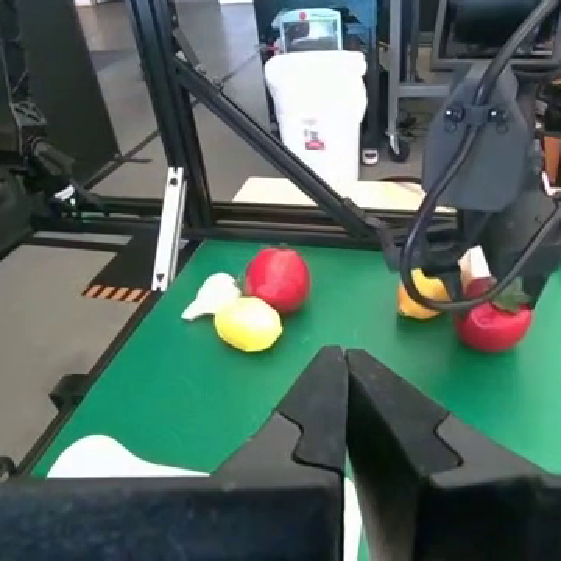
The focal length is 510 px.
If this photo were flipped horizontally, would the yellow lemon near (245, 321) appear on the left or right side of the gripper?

Right.

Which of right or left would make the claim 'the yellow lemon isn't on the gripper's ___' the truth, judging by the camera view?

Right.

